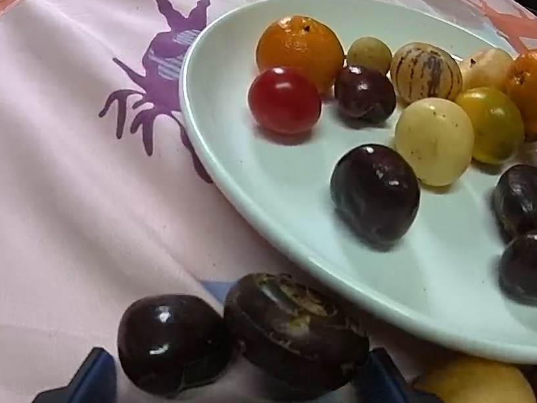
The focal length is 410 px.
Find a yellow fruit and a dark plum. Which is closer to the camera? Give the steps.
Yellow fruit: pixel (490, 393), depth ≈ 9.2 cm
Dark plum: pixel (373, 183), depth ≈ 12.9 cm
Depths: 9.2 < 12.9
Closer: yellow fruit
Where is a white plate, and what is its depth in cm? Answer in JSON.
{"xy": [435, 283], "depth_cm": 13.7}
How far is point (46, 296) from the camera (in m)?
0.132
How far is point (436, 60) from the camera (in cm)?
17.5
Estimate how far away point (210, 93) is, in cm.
16.4
